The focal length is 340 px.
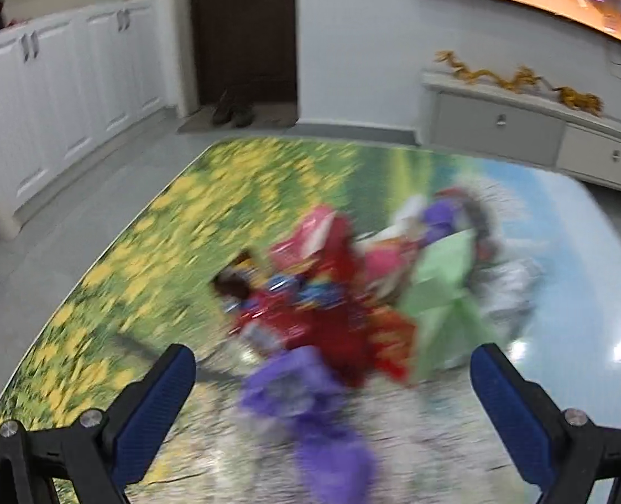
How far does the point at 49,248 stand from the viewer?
1119mm

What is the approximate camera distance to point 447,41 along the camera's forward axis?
1222mm

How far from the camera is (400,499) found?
0.139 m

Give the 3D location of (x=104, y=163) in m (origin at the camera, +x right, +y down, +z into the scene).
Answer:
(-1.223, -0.510, 1.695)

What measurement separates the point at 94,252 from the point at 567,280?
1.350 metres

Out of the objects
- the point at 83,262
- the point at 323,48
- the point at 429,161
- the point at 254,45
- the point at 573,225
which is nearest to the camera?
the point at 573,225

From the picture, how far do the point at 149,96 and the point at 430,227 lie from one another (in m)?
2.375

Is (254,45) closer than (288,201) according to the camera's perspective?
No

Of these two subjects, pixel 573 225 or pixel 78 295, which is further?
pixel 573 225

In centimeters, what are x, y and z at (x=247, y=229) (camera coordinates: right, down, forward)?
(-6.2, -2.2, 32.7)

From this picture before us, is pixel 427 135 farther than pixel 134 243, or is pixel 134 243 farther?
pixel 427 135

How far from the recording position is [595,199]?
1229 millimetres

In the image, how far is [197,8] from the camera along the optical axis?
1869mm

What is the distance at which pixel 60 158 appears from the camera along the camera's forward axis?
139.3 cm

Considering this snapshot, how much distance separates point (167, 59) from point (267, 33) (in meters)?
0.732

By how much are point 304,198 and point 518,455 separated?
0.329m

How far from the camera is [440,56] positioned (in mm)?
1159

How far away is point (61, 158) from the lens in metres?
1.397

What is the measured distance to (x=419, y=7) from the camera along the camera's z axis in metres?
1.154

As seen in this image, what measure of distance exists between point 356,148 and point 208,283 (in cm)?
29.7

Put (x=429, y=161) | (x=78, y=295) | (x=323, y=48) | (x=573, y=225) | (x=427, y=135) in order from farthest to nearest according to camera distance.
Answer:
(x=323, y=48)
(x=427, y=135)
(x=429, y=161)
(x=573, y=225)
(x=78, y=295)

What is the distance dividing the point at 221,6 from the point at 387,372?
8.206 feet

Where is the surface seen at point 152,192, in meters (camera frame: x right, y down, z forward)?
(-0.715, -0.263, 1.399)
